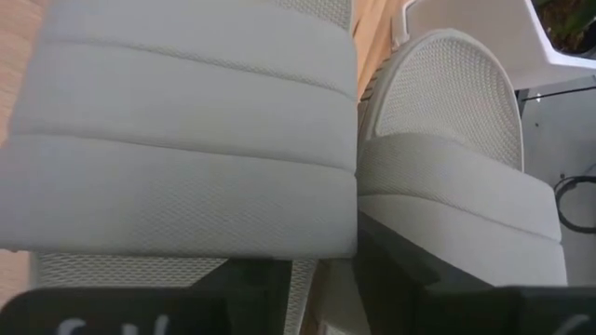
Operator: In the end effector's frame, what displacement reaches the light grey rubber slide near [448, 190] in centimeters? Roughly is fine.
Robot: right: 4, up: 1, back: 0
